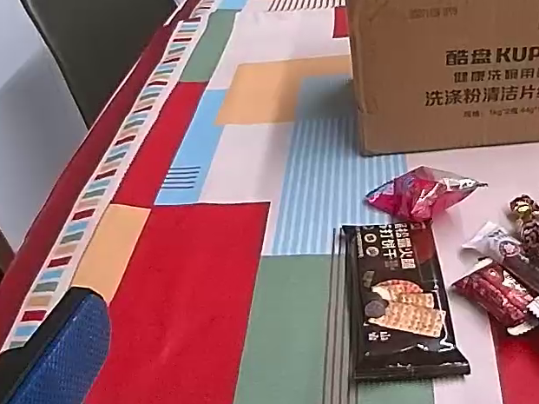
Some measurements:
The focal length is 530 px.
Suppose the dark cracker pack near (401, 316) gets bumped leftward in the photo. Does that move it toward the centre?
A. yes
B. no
A
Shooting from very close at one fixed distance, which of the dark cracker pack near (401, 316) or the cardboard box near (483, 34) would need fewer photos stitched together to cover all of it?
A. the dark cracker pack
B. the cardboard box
A
